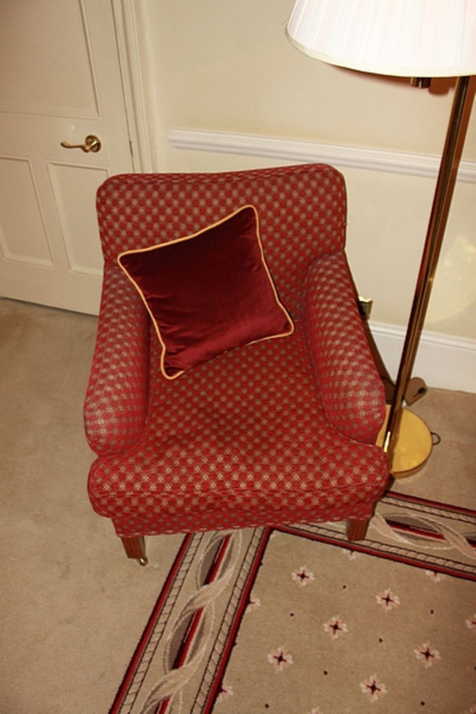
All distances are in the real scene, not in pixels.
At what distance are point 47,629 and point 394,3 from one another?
1.78 m

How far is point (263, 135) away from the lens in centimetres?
208

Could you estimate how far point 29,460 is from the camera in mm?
2207

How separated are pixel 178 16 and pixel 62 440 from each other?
155cm

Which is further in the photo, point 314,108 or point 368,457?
point 314,108

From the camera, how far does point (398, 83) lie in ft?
6.04

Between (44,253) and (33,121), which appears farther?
(44,253)

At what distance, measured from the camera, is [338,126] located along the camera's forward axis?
6.52 feet

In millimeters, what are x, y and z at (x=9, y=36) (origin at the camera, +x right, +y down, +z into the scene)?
(-806, -1130, 2086)

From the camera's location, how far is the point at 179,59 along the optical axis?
201 centimetres

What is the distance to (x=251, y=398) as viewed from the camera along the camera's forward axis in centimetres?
174

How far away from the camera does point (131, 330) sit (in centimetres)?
175

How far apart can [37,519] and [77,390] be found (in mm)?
610

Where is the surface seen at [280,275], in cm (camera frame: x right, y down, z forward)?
(14, -27, 197)

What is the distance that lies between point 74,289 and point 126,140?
821mm

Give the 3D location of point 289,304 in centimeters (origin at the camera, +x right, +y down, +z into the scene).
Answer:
(17, -18, 200)

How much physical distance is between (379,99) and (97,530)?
1.69 meters

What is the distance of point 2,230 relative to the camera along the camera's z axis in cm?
268

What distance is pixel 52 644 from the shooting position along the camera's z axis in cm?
172

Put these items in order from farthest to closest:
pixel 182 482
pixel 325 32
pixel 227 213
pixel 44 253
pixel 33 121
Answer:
pixel 44 253
pixel 33 121
pixel 227 213
pixel 182 482
pixel 325 32

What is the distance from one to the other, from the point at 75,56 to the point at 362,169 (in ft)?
3.52

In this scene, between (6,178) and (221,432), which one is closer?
(221,432)

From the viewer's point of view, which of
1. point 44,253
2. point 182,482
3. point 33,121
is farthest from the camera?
point 44,253
